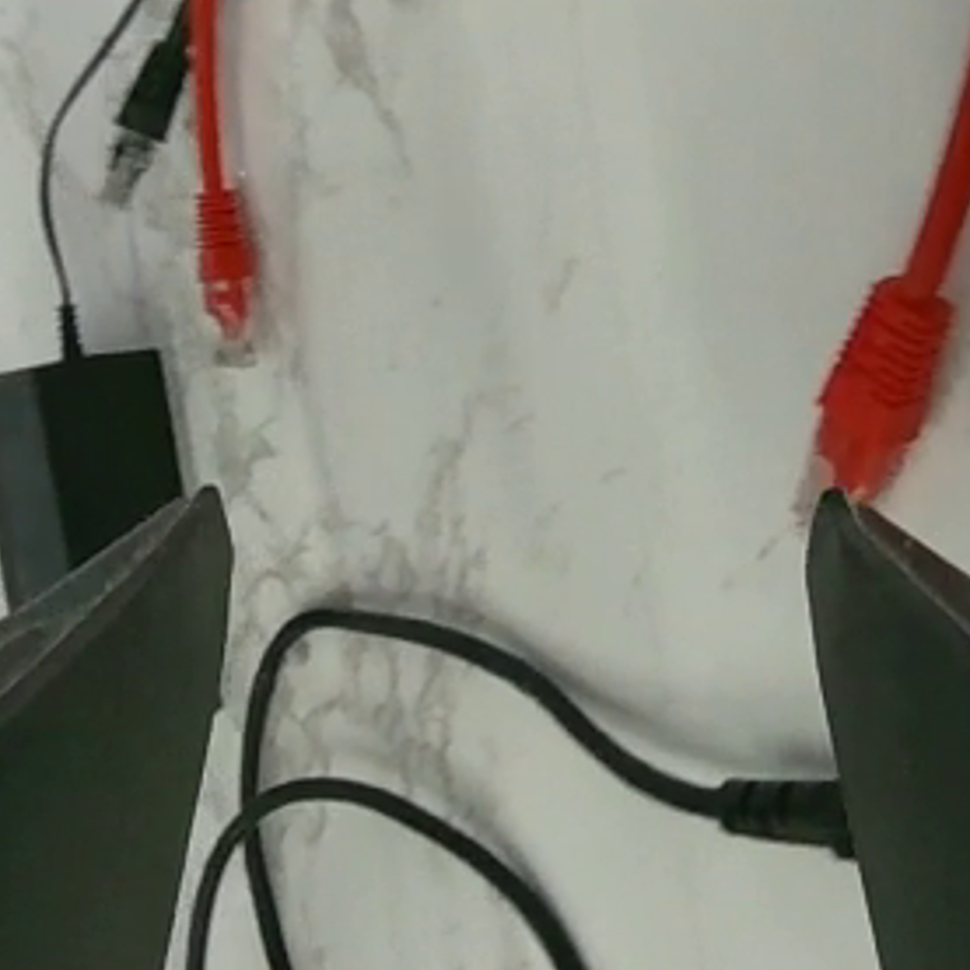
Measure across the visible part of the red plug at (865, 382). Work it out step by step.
Physical span ≈ 1.4 cm
Opposite edges: (833, 367), (925, 410)
Span in pixels = sqrt((925 - 833)^2 + (410 - 367)^2) = 102 px
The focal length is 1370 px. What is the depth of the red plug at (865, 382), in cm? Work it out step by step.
Depth = focal length * physical span / span in pixels = 1370 * 1.4 / 102 = 18.8 cm
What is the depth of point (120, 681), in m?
0.11
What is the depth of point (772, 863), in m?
0.23
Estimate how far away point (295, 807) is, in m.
0.36
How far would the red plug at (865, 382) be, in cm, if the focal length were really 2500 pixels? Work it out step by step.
Depth = focal length * physical span / span in pixels = 2500 * 1.4 / 102 = 34.3 cm
